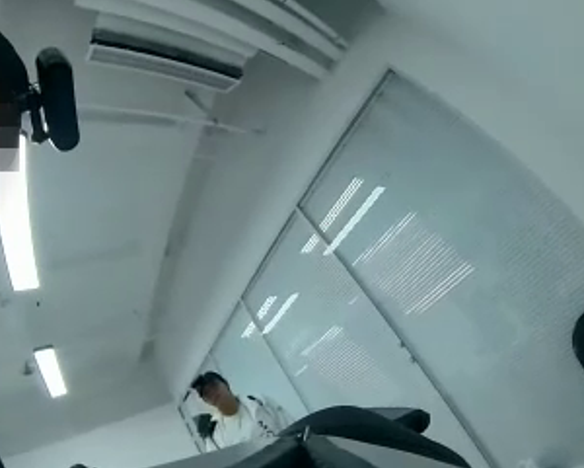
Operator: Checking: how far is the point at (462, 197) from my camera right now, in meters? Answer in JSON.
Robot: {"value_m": 1.392}
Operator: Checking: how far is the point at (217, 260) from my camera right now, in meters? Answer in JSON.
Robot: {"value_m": 2.961}
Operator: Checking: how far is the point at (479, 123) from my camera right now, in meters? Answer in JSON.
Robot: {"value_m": 1.309}
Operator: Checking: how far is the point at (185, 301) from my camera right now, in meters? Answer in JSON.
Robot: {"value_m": 3.515}
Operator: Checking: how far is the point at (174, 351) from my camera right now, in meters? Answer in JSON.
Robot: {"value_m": 3.946}
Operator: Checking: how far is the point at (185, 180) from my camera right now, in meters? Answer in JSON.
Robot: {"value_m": 2.821}
